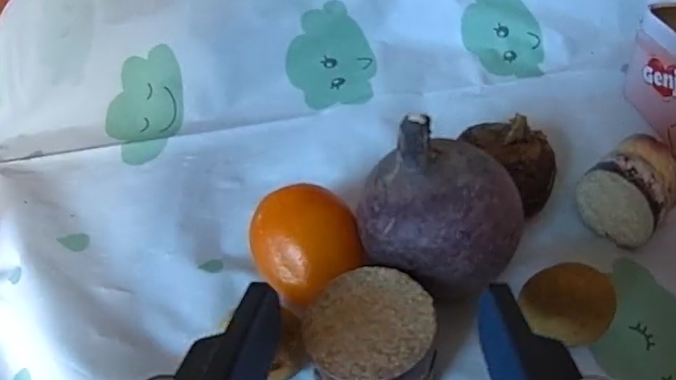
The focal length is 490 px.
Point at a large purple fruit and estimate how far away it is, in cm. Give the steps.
Pixel: (438, 215)
Edge pixels: (370, 172), (511, 259)
Size in pixels = √((511 − 370)² + (259 − 172)²) = 166 px
True size ≈ 4.8 cm
Depth = focal length × true size ÷ size in pixels = 490 × 4.8 ÷ 166 = 14.2 cm
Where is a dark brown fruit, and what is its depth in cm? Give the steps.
Pixel: (522, 149)
Edge pixels: (490, 123), (550, 194)
Size in pixels = √((550 − 490)² + (194 − 123)²) = 93 px
True size ≈ 3.5 cm
Depth = focal length × true size ÷ size in pixels = 490 × 3.5 ÷ 93 = 18.4 cm
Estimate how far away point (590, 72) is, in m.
0.24
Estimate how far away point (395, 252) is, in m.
0.13
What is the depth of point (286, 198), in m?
0.15
